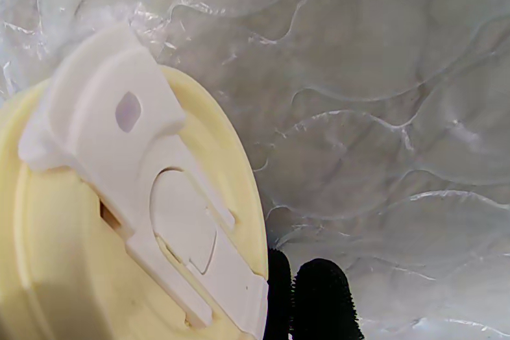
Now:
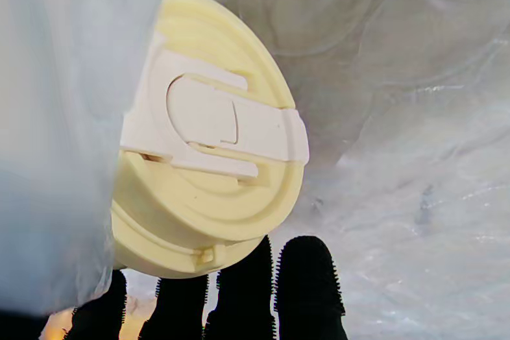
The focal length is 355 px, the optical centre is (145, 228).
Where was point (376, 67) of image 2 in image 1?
[492, 244]
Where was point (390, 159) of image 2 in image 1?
[475, 329]
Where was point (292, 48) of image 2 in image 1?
[405, 212]
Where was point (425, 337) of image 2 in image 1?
out of view
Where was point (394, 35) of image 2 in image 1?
out of view
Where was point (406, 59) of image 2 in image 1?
out of view
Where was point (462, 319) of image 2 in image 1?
out of view
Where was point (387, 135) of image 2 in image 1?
[480, 306]
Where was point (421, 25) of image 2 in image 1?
out of view
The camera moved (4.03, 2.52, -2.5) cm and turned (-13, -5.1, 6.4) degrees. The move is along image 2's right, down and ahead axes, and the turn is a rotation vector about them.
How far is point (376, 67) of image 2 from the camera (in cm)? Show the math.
In image 1: (492, 244)
Lens distortion: too large to triangulate
Depth by eye: about 12.8 cm
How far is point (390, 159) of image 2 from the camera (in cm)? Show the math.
In image 1: (475, 329)
Lens distortion: too large to triangulate
Depth by eye: about 16.4 cm
